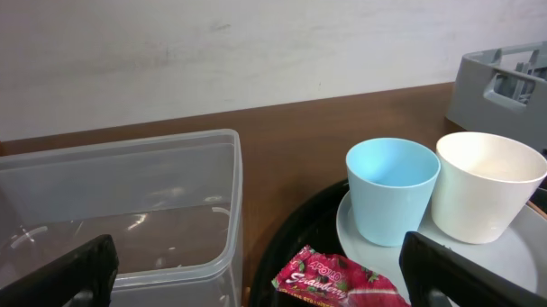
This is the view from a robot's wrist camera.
Operator: which way to nudge the arm for the pale plate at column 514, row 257, left or right
Options: left | right
Robot: right
Operator: How far forward along the gripper's pointing direction does the pale plate sit relative to the gripper's fingertips?
Options: 107.6 cm | 11.7 cm | 24.5 cm | 51.4 cm
Robot: 11.7 cm
